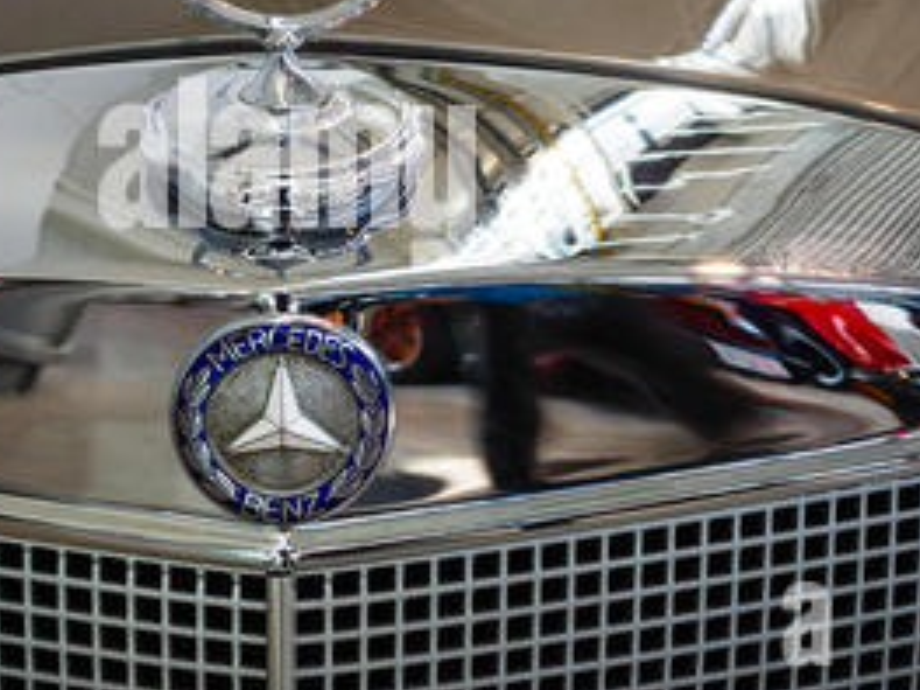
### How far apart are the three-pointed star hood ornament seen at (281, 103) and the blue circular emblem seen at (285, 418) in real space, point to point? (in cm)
roughly 8.4 cm

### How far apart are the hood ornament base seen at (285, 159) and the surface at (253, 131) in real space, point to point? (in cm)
roughly 1.4 cm

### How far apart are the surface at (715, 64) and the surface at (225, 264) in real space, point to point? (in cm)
roughly 16.3 cm

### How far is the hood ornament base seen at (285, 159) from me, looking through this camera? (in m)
roughly 0.673 m

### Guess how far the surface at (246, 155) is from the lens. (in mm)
roughly 675 mm

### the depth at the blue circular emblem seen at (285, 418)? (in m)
roughly 0.663 m

